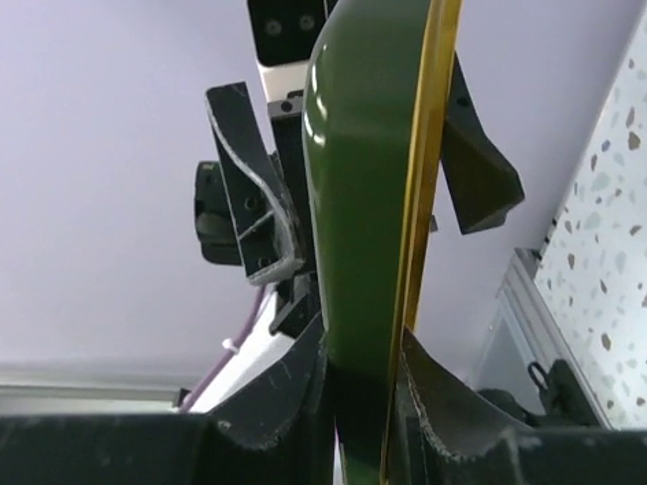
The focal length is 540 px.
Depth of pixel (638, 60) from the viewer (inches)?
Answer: 20.9
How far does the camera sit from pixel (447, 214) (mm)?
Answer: 731
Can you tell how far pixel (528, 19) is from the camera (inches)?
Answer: 22.9
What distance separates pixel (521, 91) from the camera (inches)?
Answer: 24.8
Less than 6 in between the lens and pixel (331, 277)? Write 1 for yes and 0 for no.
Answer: 1
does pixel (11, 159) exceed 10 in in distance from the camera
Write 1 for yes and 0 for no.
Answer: 1
